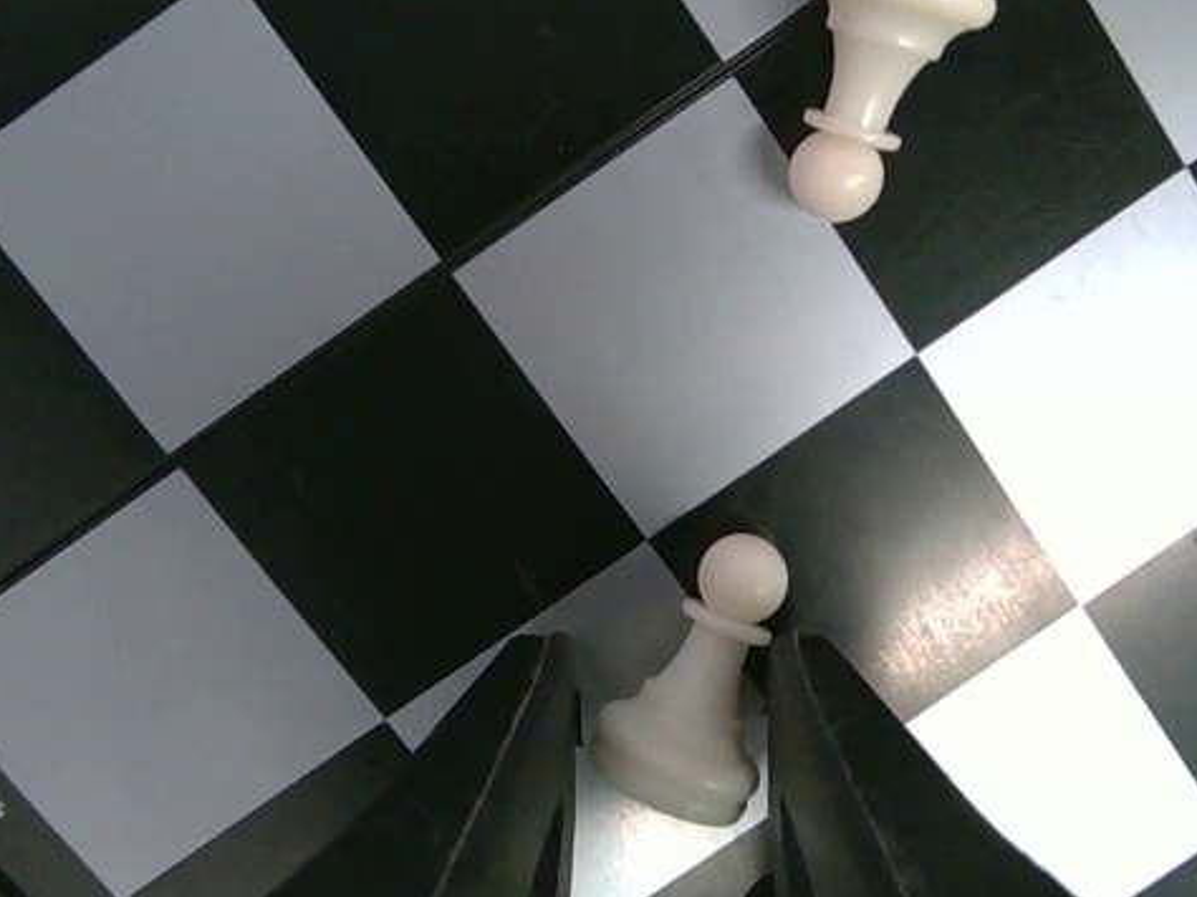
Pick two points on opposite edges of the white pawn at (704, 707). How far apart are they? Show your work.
Actual span: about 2.5 cm
Edge pixels: (647, 803), (787, 569)
Apparent span = sqrt((787 - 647)^2 + (803 - 569)^2) = 273 px
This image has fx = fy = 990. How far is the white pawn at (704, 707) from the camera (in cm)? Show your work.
Distance from the camera = focal length * actual span / apparent span = 990 * 2.5 / 273 = 9.1 cm
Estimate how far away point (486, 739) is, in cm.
7.1
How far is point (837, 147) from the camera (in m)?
0.086
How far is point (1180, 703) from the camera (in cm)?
10.2
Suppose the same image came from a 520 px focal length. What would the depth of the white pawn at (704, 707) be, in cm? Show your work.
Distance from the camera = focal length * actual span / apparent span = 520 * 2.5 / 273 = 4.8 cm
